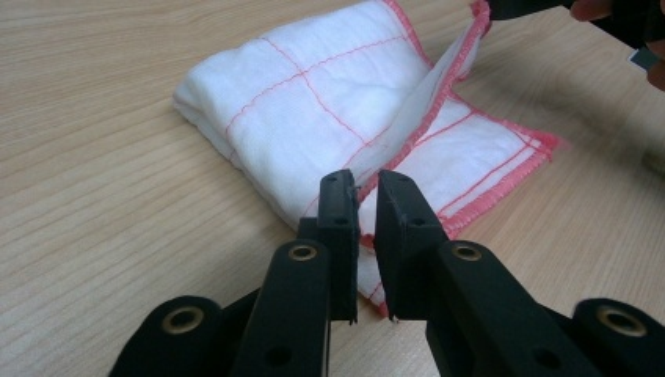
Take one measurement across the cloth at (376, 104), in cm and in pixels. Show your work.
Physical size ~ 12.7 cm
Edge pixels: (300, 22), (478, 214)
Size in the image = sqrt((478 - 300)**2 + (214 - 22)**2) = 262 px
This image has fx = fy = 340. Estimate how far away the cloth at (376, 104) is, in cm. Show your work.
Depth = focal length * physical size / size in the image = 340 * 12.7 / 262 = 16.5 cm
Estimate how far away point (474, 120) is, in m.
0.185
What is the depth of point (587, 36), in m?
0.324
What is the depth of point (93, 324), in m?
0.108
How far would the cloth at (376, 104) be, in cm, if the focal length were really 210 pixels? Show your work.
Depth = focal length * physical size / size in the image = 210 * 12.7 / 262 = 10.2 cm
